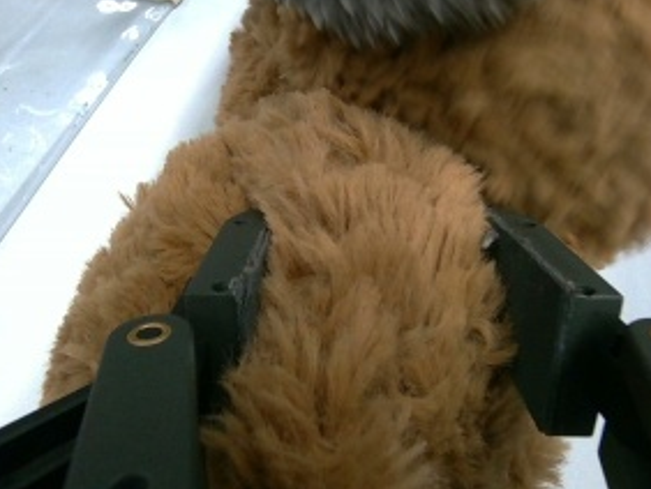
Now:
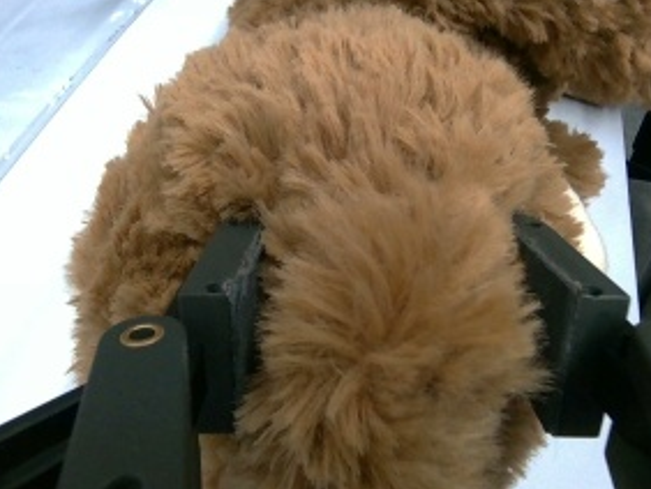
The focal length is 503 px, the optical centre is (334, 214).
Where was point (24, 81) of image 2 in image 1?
[38, 106]
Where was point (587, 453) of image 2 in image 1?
out of view
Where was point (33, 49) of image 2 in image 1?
[46, 70]
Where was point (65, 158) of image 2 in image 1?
[84, 191]
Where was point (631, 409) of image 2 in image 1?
on the gripper
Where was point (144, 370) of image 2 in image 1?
on the gripper
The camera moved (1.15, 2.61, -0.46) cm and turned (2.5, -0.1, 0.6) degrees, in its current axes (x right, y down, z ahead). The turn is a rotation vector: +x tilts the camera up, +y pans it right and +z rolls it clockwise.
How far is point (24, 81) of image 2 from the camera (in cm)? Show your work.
Same point in image 1: (38, 106)
Lens distortion: small
Corrected for the turn = (38, 106) rotated by (-2.5, 0.1, -0.6) degrees = (41, 132)
Disparity in y = 132 - 81 = 51 px
Pixels from centre = 132 - 214 = -82 px
Depth = (focal length × move down - pixels from centre × move ahead) / disparity = (503 × 2.61 - (-82) × (-0.46)) / 51 = (1312.83 - 37.72) / 51 = 1275.11 / 51 = 25.0 cm
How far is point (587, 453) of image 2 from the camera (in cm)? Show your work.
Same point in image 1: out of view, so can't triangulate
Depth ≈ 16.7 cm
